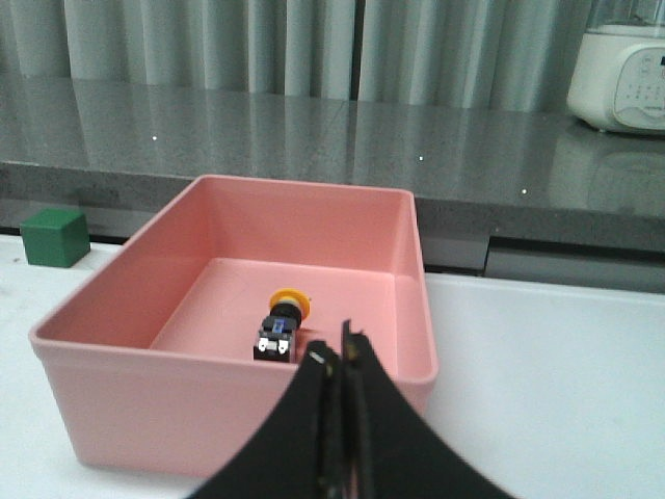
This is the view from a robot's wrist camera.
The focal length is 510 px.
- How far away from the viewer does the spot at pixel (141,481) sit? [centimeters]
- 33.5 cm
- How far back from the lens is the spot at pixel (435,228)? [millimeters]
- 590 mm
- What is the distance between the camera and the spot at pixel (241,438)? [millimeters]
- 316 mm
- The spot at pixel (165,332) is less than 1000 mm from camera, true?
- yes
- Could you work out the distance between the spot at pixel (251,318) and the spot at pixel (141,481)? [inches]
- 7.3 in
